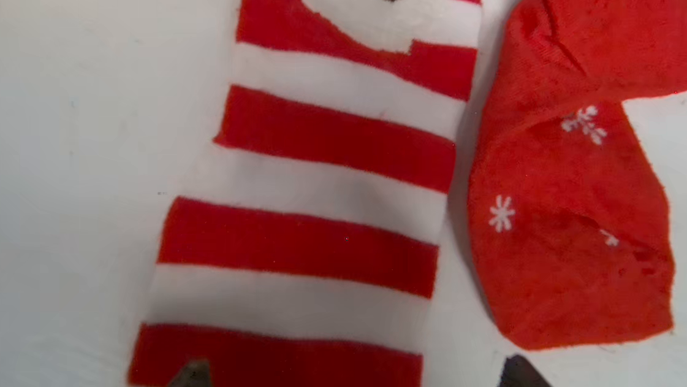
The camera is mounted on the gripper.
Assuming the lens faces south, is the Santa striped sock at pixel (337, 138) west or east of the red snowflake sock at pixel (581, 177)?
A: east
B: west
A
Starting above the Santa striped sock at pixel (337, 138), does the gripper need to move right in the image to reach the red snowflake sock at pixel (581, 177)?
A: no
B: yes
B
